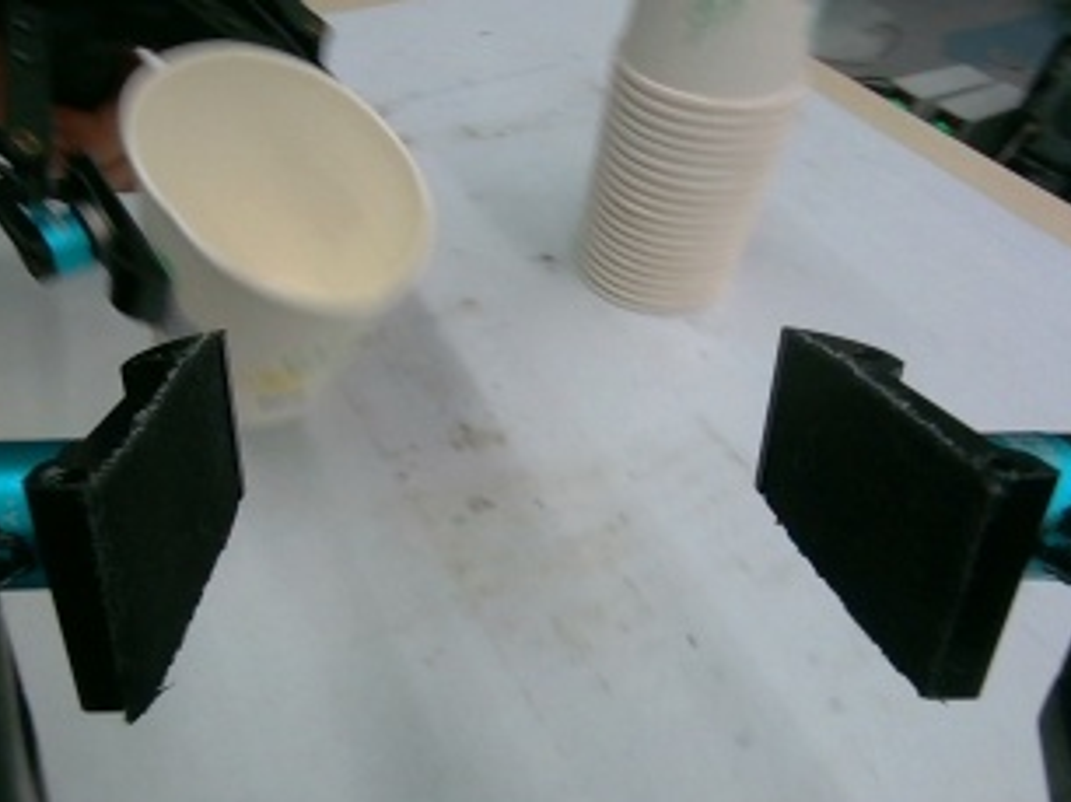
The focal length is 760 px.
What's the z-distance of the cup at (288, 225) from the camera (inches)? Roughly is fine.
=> Around 8 inches.
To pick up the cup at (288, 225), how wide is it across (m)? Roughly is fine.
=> Close to 0.08 metres.
